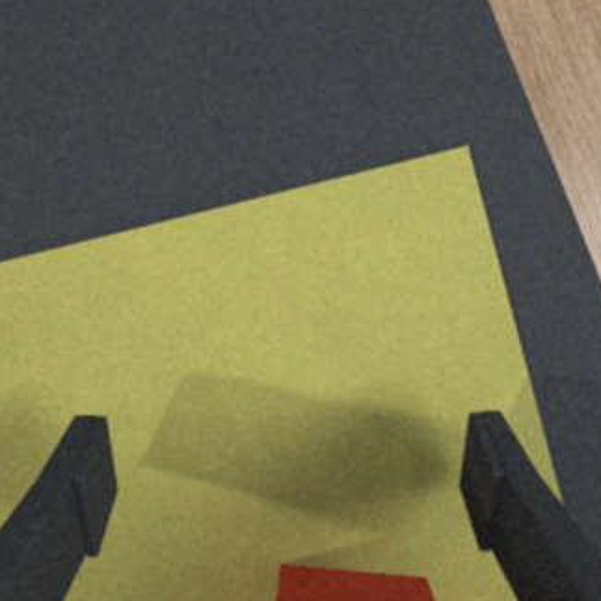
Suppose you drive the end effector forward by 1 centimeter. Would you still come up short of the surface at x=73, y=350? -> Yes.
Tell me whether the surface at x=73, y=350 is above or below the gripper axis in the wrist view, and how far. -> Up 1.2 centimeters.
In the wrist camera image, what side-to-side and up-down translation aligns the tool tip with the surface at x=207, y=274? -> Left 2.0 centimeters, then up 2.9 centimeters.
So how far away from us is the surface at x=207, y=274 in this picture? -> 16.2 centimeters.
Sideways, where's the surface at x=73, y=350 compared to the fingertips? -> Left 5.4 centimeters.
